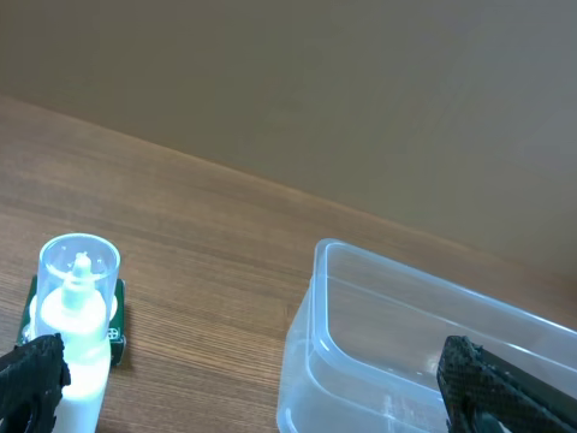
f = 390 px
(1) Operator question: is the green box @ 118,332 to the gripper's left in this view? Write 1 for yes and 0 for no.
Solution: 1
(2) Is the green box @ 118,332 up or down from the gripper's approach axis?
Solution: It's down.
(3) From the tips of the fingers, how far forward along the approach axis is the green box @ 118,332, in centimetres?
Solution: 13.1 centimetres from the fingertips.
